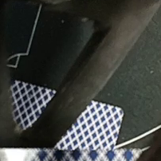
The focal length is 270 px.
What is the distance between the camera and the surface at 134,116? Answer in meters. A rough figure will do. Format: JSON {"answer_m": 0.14}
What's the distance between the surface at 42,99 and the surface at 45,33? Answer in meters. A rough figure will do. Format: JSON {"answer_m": 0.04}
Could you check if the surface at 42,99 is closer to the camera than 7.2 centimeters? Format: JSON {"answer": false}
